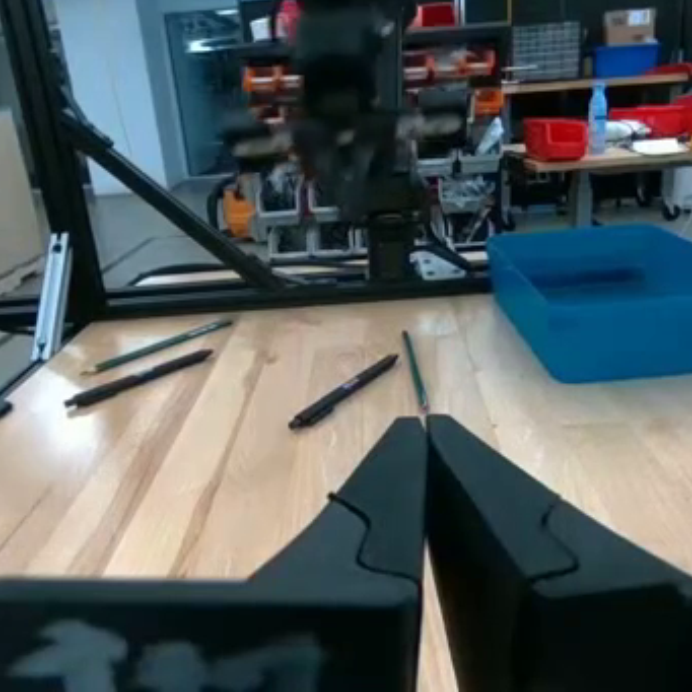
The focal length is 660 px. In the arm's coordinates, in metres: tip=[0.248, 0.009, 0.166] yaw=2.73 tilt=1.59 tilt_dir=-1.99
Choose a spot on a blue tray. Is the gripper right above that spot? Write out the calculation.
Blue tray: pixel (603, 329)
Spot straight below the gripper: below the picture
Gap right in the picture ≈ 0.167 m
Gap up in the picture ≈ 0.373 m
Picture right, in the arm's axes = (cos(yaw), sin(yaw)) = (cos(2.73), sin(2.73)) = (-0.916, 0.400)
Picture up, in the arm's axes = (-sin(yaw), cos(yaw)) = (-0.400, -0.916)
Move = gap right × picture right + gap up × picture up = 0.167 × (-0.916, 0.400) + 0.373 × (-0.400, -0.916) = (-0.302, -0.275) m
Goal = tip + move = (0.248, 0.009) + (-0.302, -0.275) = (-0.054, -0.266) m
Length of the move = √((-0.302)² + (-0.275)²) = 0.408 m
Lined up (within 0.02 m)? 0.408 ≥ 0.02, so no
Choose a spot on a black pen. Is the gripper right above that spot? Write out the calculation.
Black pen: pixel (323, 406)
Spot straight below the gripper: below the picture
Gap right in the picture ≈ -0.051 m
Gap up in the picture ≈ 0.362 m
Picture right, in the arm's axes = (cos(yaw), sin(yaw)) = (cos(2.73), sin(2.73)) = (-0.916, 0.400)
Picture up, in the arm's axes = (-sin(yaw), cos(yaw)) = (-0.400, -0.916)
Move = gap right × picture right + gap up × picture up = -0.051 × (-0.916, 0.400) + 0.362 × (-0.400, -0.916) = (-0.098, -0.352) m
Goal = tip + move = (0.248, 0.009) + (-0.098, -0.352) = (0.150, -0.343) m
Length of the move = √((-0.098)² + (-0.352)²) = 0.365 m
Lined up (within 0.02 m)? 0.365 ≥ 0.02, so no
